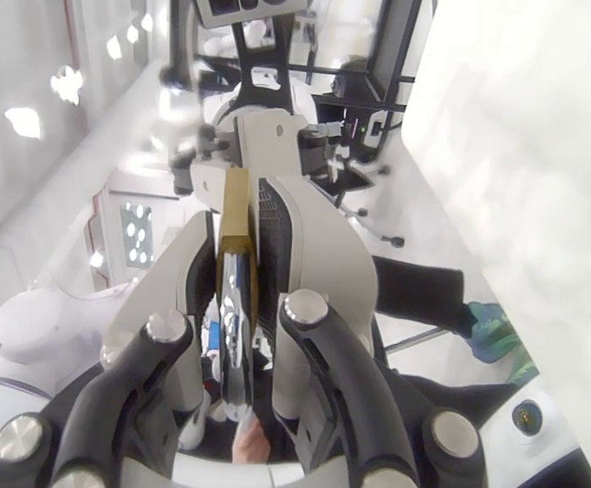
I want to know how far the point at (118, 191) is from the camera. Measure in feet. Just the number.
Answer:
16.4
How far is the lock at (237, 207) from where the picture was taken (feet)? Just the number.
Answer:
0.4
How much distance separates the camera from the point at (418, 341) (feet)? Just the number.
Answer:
5.0
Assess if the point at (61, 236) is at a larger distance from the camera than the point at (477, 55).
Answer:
Yep.
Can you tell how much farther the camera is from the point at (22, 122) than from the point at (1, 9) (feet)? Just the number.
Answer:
1.8
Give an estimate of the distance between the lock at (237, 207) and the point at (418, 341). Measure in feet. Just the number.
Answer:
5.0
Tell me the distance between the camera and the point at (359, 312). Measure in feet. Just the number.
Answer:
0.3
